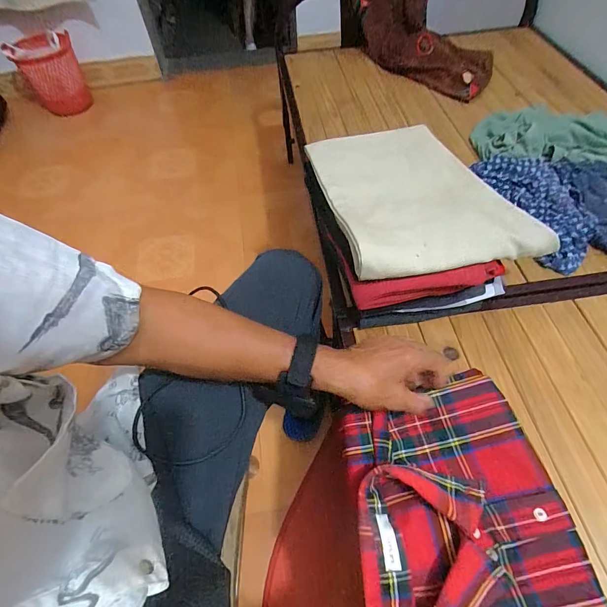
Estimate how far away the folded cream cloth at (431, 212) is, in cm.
53.6
